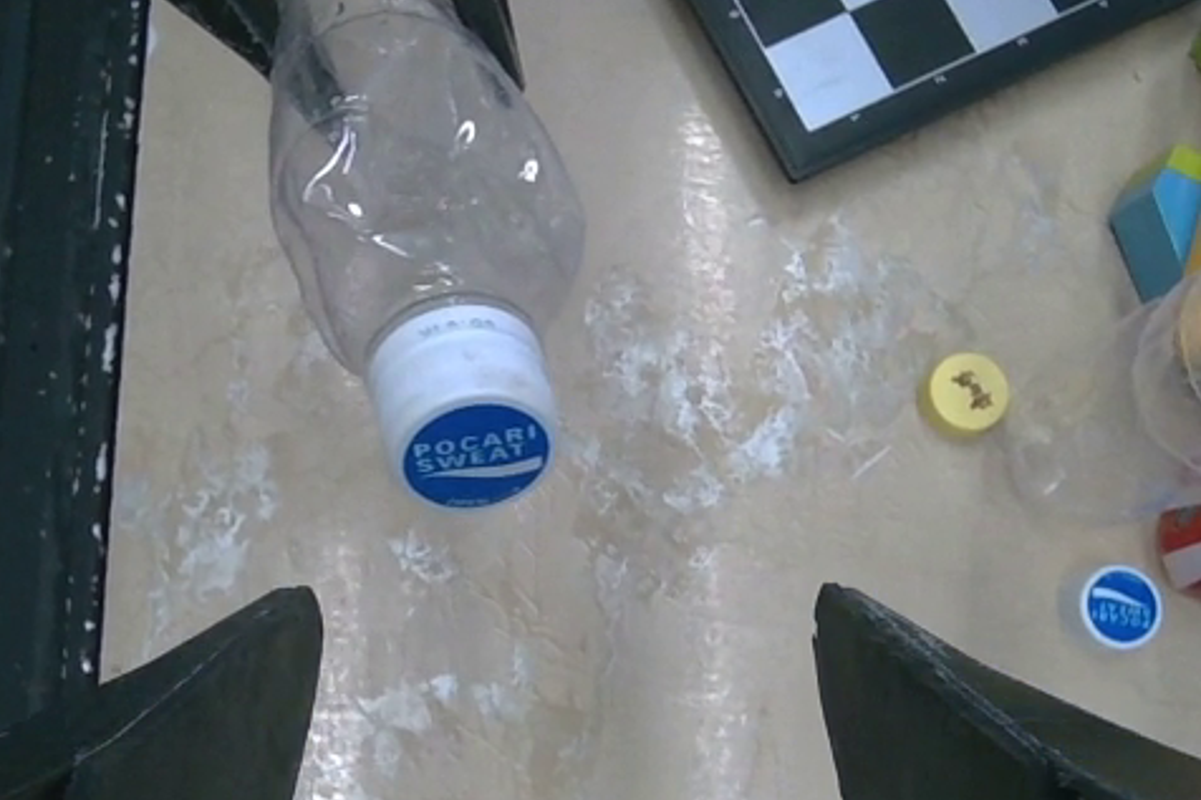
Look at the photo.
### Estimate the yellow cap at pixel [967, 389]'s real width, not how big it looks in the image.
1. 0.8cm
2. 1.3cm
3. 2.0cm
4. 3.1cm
4

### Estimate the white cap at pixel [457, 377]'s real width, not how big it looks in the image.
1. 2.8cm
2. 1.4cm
1

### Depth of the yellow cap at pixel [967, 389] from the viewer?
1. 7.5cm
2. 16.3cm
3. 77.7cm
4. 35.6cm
4

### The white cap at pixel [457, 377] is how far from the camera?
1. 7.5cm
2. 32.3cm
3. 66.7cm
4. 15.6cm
4

